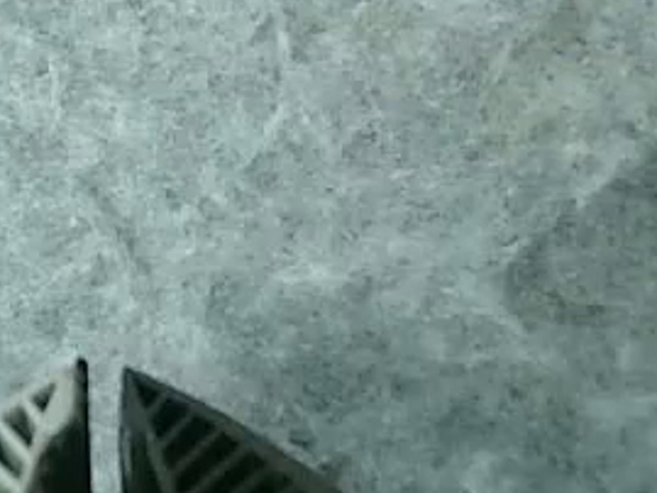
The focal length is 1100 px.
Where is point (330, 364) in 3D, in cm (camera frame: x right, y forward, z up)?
(0.0, 15.6, -1.7)

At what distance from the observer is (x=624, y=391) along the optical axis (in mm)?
157

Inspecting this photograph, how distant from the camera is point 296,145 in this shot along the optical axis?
0.17m

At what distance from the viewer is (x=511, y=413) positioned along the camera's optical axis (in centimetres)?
15.7

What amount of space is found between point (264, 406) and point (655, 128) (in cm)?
7.0

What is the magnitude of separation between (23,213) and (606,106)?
0.296ft

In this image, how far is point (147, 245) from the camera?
166 millimetres

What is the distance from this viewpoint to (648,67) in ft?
0.56

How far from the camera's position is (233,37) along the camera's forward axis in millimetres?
173

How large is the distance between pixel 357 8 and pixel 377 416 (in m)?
0.06

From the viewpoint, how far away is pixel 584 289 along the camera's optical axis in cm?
16.1

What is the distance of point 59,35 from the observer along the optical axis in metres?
0.18

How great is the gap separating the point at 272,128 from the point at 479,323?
43 millimetres

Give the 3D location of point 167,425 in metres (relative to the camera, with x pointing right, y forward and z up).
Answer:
(-0.019, 0.126, -0.021)

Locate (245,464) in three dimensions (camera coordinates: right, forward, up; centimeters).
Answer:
(-0.9, 11.5, -2.3)

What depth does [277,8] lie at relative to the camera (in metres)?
0.17

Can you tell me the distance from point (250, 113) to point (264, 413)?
0.153 ft
